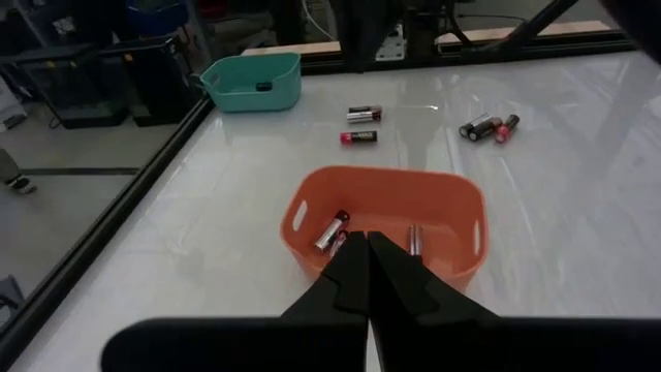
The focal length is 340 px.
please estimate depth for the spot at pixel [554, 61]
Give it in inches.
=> approximately 21.5in
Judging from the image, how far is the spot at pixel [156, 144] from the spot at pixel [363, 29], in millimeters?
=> approximately 2245mm
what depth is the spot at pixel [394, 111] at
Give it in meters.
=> approximately 0.496m
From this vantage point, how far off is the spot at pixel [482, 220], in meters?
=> approximately 0.250m
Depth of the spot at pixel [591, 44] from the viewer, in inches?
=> approximately 21.6in
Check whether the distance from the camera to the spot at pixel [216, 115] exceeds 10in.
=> yes
